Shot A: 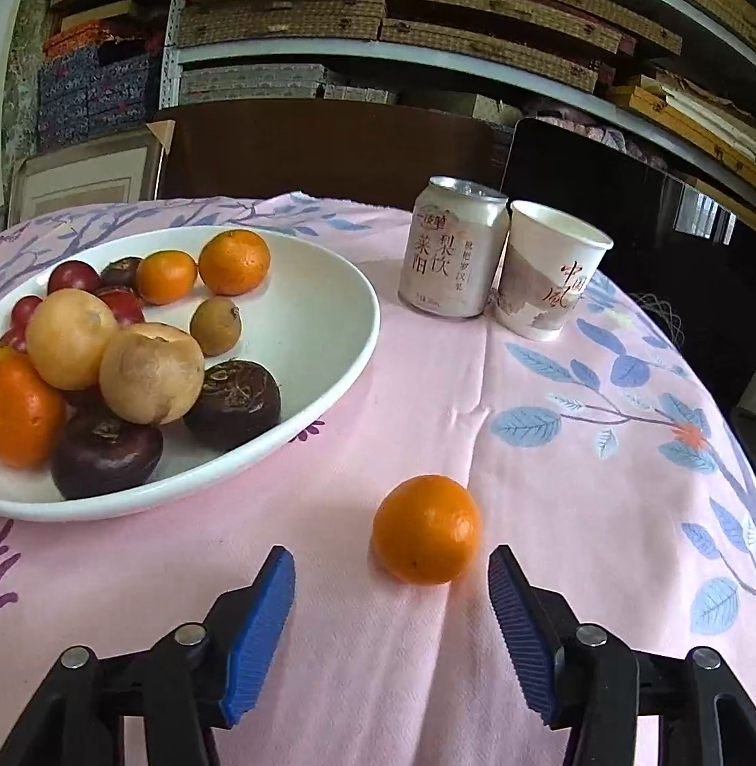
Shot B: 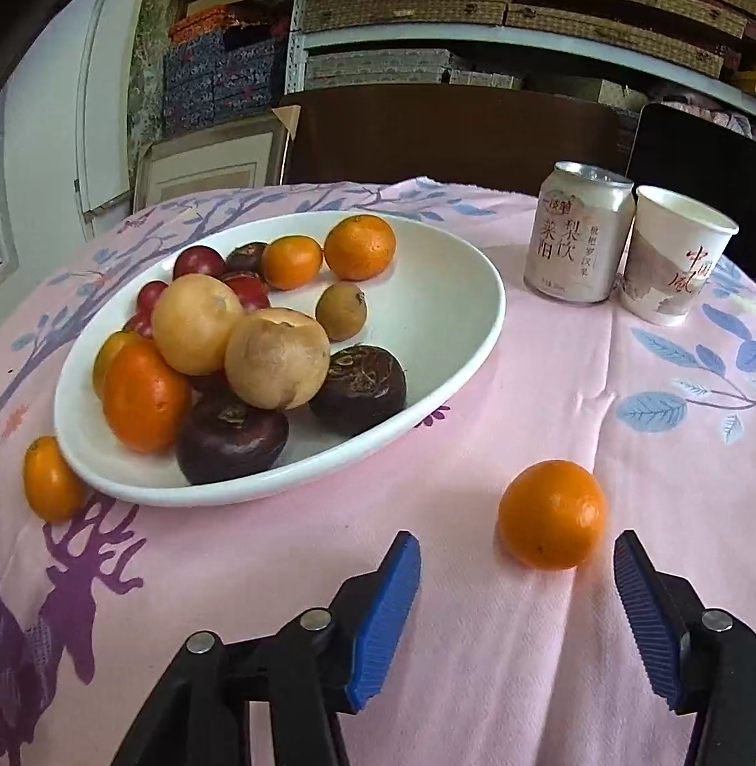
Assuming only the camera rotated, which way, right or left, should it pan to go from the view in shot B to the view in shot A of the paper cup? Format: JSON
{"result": "right"}

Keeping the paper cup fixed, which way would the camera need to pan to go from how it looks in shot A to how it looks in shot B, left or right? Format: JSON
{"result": "left"}

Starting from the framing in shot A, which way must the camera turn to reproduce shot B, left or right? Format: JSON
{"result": "left"}

